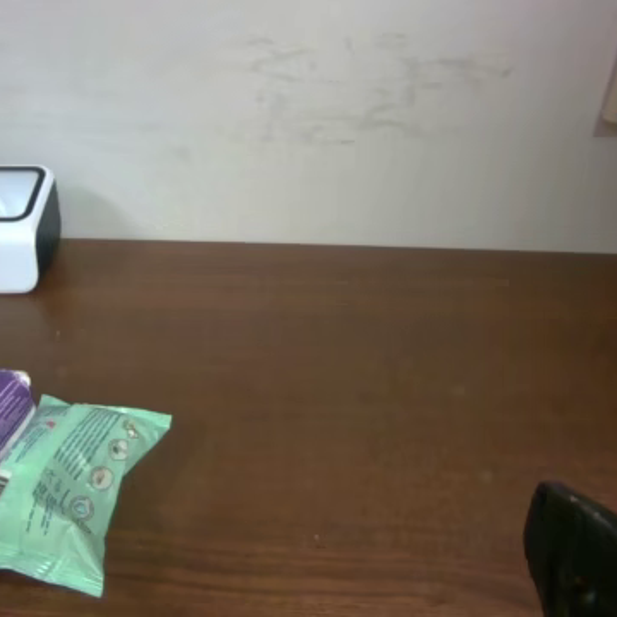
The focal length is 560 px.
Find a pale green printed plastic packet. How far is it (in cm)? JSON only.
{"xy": [41, 508], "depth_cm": 25.6}
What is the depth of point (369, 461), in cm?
34.1
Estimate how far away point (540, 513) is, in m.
0.090
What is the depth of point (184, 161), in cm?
58.5
